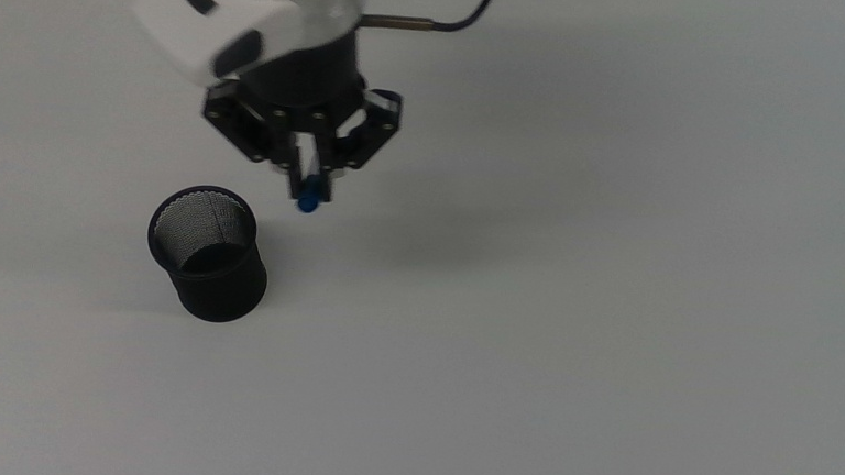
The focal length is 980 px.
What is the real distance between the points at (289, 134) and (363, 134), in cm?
5.1
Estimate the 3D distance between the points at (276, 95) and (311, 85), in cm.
2.3
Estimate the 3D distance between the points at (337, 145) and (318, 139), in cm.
3.3
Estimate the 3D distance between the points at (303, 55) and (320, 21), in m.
0.03
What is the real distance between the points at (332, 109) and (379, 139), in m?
0.04
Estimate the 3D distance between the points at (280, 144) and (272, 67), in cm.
9.5
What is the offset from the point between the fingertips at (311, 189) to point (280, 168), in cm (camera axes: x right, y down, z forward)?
-1.9, -1.2, -2.9
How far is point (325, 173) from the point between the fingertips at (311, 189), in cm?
3.9
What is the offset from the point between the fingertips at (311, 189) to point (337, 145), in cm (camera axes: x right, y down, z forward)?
2.4, -2.6, -4.3
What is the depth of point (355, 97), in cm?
63.0
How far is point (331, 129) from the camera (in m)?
0.66
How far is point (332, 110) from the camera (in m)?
0.64
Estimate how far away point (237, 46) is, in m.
0.52
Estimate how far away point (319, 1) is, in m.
0.53
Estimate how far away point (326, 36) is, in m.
0.55
